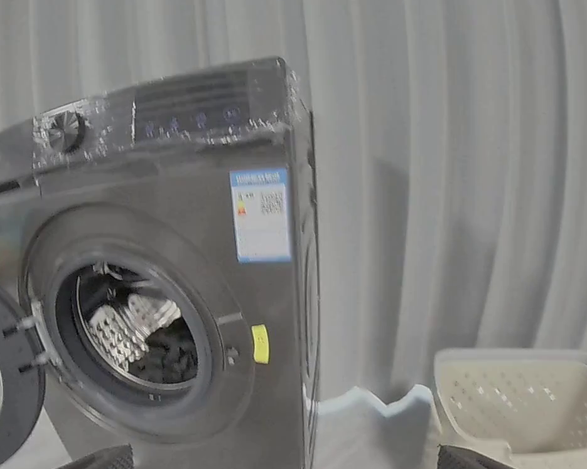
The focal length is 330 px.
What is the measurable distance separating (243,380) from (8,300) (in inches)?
17.19

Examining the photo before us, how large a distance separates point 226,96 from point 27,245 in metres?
0.41

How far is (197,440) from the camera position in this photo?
1.613 feet

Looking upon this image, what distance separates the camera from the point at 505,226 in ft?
2.39

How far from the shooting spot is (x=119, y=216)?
16.32 inches

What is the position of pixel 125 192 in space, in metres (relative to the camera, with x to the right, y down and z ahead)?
(-0.217, -0.060, 0.398)

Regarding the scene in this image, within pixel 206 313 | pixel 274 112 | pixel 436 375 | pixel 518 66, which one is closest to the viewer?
pixel 274 112

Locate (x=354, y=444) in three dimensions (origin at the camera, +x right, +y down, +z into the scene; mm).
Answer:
(171, 558, 756)

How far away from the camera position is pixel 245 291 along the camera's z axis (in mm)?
413

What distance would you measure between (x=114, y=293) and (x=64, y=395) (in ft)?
1.03

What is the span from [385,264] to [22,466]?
3.945ft

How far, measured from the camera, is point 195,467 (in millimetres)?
508

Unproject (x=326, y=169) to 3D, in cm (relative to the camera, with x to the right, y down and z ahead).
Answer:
(7.9, -15.7, 78.4)

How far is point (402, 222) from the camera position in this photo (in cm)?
78.8

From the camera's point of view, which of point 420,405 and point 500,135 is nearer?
point 500,135

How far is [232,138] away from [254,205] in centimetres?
8.2

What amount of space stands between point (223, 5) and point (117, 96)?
1.782 ft

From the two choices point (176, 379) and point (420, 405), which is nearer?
point (176, 379)

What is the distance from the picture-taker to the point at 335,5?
26.62 inches

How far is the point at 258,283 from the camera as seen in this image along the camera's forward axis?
407mm

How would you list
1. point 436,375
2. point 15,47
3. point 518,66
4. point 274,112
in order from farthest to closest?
1. point 15,47
2. point 518,66
3. point 436,375
4. point 274,112

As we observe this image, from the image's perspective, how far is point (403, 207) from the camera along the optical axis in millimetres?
778

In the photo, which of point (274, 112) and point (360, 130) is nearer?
point (274, 112)
